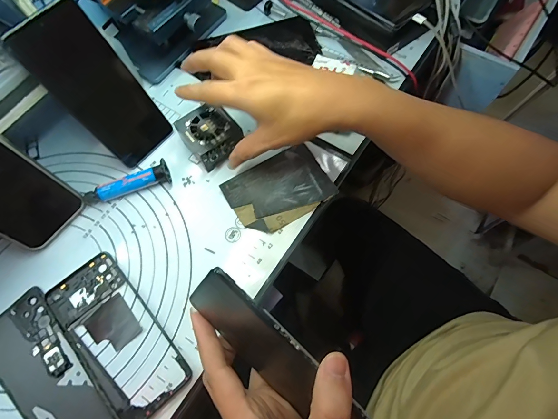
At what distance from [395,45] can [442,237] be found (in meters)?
0.800

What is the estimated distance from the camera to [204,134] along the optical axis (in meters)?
0.348

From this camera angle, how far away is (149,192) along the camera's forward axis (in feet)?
1.191

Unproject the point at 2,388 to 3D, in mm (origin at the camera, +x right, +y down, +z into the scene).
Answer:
(-254, 164, 291)

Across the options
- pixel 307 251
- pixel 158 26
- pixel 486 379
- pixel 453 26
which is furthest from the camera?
pixel 307 251

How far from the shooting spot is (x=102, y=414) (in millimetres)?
278

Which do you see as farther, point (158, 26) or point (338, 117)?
point (158, 26)

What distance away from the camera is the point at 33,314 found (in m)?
0.313

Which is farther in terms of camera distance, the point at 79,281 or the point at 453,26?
the point at 453,26

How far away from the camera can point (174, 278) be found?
326 mm

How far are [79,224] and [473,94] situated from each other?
58.2 centimetres

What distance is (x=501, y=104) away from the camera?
3.991ft

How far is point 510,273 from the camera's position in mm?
984

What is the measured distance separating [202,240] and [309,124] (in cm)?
16.6

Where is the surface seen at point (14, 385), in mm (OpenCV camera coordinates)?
(-243, 162, 291)

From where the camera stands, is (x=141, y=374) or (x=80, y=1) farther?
(x=80, y=1)

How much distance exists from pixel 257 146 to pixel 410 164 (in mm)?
151

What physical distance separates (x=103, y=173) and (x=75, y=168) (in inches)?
1.40

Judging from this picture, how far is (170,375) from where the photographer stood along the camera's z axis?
0.957 feet

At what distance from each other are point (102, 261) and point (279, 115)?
0.237m

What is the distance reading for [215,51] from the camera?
11.47 inches

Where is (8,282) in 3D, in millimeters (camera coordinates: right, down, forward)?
(-277, 74, 325)

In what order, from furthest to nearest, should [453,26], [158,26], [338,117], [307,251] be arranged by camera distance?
[307,251], [453,26], [158,26], [338,117]
